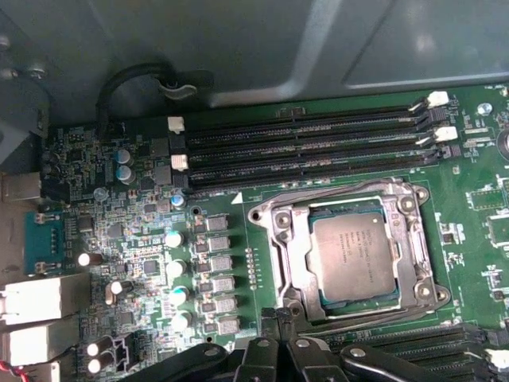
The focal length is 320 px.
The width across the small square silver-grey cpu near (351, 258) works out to 4.5 centimetres.
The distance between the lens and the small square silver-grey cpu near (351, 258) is 16.3 centimetres.
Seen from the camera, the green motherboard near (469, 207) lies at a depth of 17.9 centimetres.
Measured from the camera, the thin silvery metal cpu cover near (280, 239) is 16.5 centimetres away.
